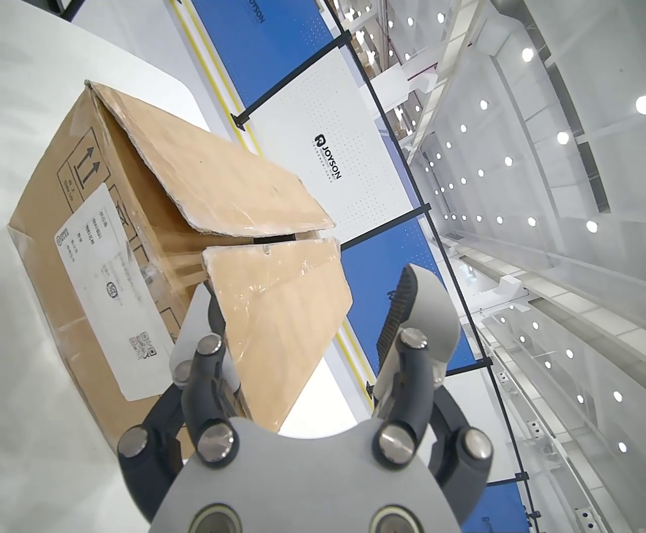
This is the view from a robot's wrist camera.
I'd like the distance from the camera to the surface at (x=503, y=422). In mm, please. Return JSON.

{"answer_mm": 2123}

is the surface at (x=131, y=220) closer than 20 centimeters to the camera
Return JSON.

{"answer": true}

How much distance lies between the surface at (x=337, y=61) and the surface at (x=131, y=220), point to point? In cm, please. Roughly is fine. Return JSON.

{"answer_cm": 240}

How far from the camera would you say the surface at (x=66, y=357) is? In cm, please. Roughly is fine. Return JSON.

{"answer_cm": 19}

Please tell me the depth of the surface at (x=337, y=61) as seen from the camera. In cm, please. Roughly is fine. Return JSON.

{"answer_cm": 188}

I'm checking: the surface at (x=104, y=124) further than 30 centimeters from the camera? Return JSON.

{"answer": false}

